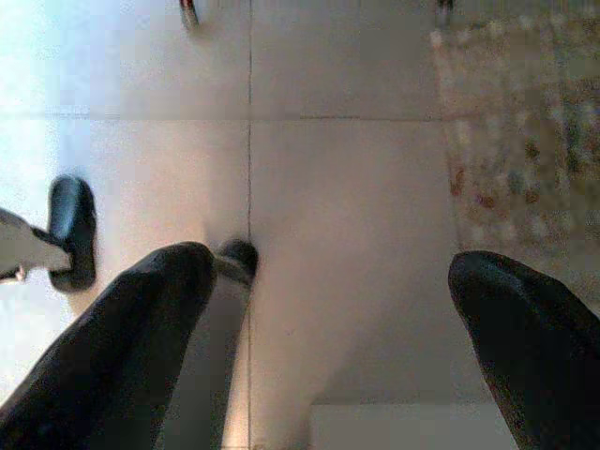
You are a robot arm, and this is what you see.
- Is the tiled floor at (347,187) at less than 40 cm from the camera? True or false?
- false
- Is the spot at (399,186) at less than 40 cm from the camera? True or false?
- false
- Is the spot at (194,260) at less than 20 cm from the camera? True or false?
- true
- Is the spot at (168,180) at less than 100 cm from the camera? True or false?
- true
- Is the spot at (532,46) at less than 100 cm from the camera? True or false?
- true
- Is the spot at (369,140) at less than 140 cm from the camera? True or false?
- true
